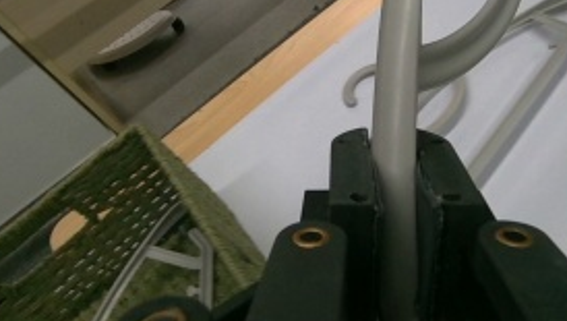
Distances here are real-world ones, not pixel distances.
line length point (25, 170) to point (474, 110): 1.4 m.
point (90, 131) → point (280, 17) length: 0.8 m.
more distant of point (25, 170) / point (236, 141): Point (25, 170).
camera range to point (406, 96): 0.1 m.
depth to point (474, 110): 0.4 m.
range to point (90, 131): 1.5 m.
